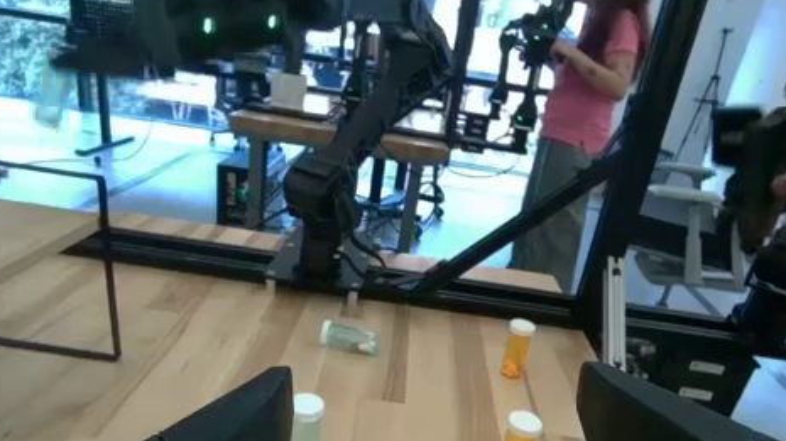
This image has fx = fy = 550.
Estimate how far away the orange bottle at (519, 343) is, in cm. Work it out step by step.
Actual span ≈ 6.6 cm
Edge pixels: (513, 378), (524, 320)
Span in the image = sqrt((524 - 513)^2 + (378 - 320)^2) = 59 px
Depth = focal length * actual span / span in the image = 550 * 6.6 / 59 = 61.5 cm
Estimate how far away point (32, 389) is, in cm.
47.7
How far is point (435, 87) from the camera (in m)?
0.761
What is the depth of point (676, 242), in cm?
224.6
